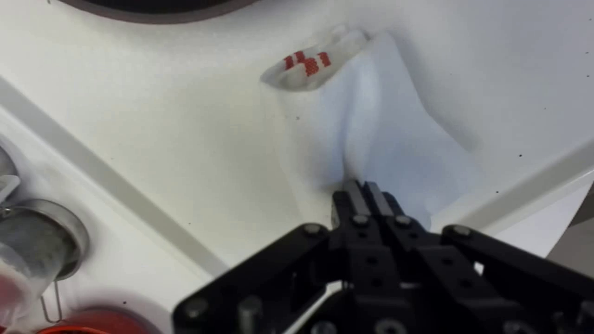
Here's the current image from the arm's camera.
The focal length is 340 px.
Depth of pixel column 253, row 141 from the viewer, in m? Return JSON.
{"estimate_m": 0.32}
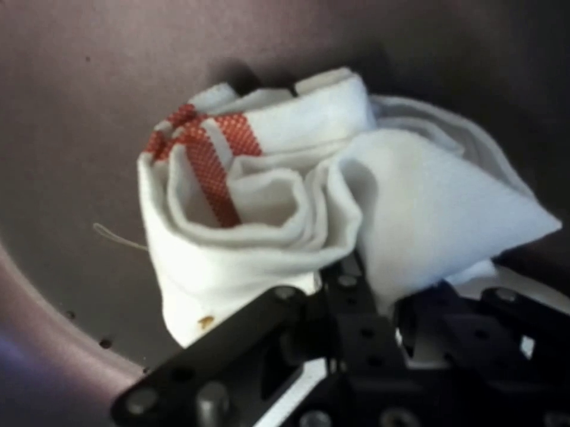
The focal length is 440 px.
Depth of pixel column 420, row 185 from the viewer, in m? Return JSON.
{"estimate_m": 0.13}
